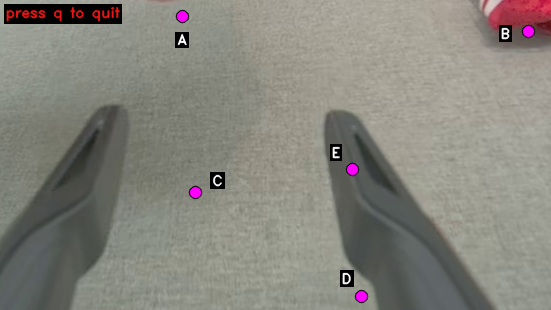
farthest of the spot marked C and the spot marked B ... the spot marked B
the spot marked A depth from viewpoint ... 30.9 centimetres
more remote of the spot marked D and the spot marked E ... the spot marked D
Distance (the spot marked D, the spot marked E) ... 9.5 centimetres
